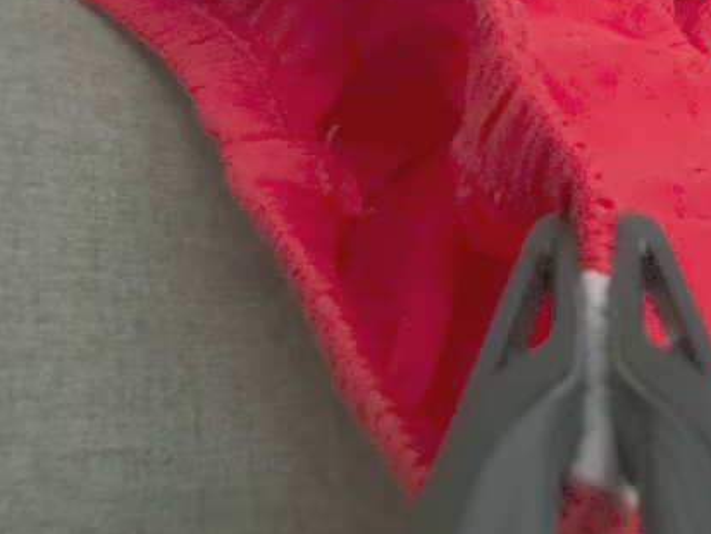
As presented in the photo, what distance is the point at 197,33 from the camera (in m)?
0.20

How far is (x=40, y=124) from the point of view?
0.18 metres

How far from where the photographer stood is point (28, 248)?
169 mm

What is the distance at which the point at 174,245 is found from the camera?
0.588 feet

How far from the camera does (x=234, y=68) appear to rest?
0.659ft

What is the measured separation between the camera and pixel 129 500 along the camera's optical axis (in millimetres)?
153

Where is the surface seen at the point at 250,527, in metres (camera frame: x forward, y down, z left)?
(0.156, 0.044, 0.016)

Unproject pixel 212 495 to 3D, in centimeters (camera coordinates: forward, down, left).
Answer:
(15.7, 3.8, 2.2)

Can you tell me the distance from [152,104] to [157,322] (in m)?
0.05

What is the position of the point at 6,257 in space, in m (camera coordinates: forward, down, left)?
(0.167, -0.002, 0.058)

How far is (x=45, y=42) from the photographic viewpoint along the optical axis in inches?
7.70

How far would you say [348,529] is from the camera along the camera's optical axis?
0.16m

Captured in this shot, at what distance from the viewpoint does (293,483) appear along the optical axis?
0.16 metres

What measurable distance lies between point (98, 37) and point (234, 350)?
0.260 ft
